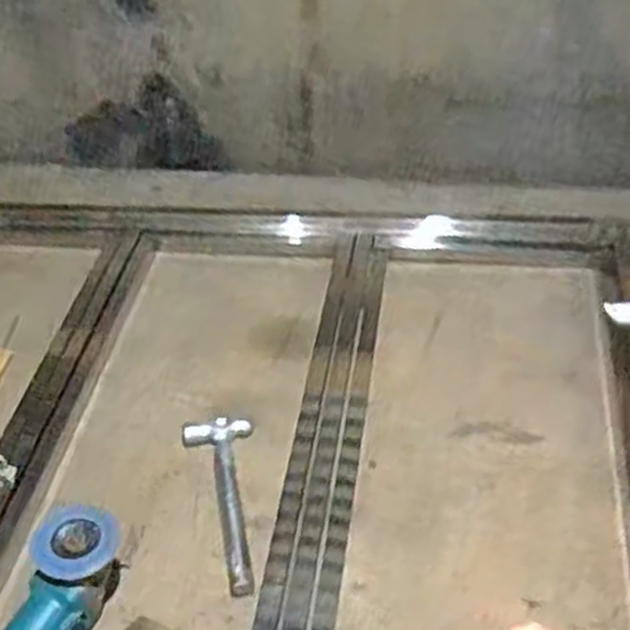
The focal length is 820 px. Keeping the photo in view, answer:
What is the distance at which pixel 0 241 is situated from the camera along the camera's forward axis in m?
1.50

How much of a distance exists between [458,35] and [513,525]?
4.439ft

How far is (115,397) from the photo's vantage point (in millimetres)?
1130

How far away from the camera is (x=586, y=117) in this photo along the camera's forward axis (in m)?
2.03

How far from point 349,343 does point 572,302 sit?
13.46 inches

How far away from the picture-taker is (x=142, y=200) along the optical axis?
162.1 cm

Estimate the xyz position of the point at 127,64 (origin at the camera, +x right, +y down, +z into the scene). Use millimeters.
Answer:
(-480, -608, 2185)

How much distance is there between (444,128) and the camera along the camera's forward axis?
2.10 meters

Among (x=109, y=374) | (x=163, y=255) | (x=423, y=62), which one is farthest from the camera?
(x=423, y=62)

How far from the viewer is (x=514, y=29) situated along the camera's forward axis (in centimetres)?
197.1

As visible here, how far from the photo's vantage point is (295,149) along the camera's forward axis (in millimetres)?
2202

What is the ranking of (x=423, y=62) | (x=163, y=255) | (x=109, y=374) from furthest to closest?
(x=423, y=62) → (x=163, y=255) → (x=109, y=374)

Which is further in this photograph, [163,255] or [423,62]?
[423,62]

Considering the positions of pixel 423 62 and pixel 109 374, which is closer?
pixel 109 374

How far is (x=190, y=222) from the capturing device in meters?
1.55

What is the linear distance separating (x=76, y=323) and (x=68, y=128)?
1247 mm

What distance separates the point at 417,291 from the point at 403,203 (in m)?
0.44

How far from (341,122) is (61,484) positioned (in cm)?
139.0

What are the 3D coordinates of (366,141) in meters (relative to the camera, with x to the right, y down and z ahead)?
(0.112, -0.405, 2.164)

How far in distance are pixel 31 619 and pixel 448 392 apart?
2.029ft

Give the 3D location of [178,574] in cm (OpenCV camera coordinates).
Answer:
(-15.7, 29.5, 89.2)

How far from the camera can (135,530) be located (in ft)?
3.11
